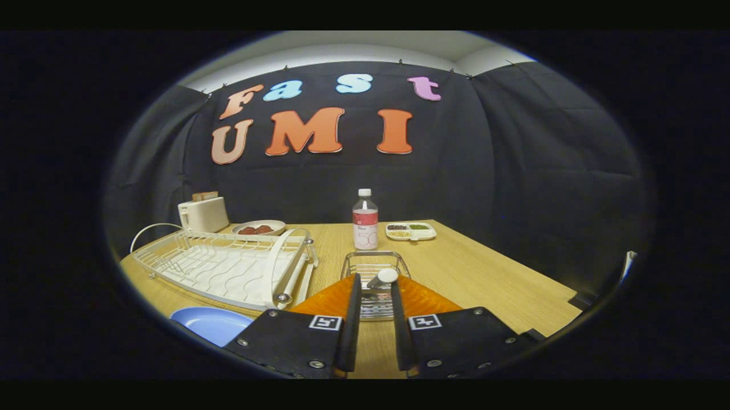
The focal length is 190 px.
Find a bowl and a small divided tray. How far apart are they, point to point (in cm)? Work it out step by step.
Bowl: at (259, 228), depth ≈ 57.5 cm
Small divided tray: at (410, 230), depth ≈ 61.6 cm
Difference in the image plane ≈ 52.5 cm
Depth difference = 61.6 - 57.5 = 4.1 cm
Straight-line distance = √(difference in the image plane² + depth difference²) = √(52.5² + 4.1²) = 52.7 cm
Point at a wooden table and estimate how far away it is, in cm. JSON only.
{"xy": [485, 273], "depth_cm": 32.6}
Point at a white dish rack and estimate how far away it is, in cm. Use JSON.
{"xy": [225, 265], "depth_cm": 31.0}
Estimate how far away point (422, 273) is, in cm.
35.7
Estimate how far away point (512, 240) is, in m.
0.716
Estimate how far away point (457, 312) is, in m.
0.072
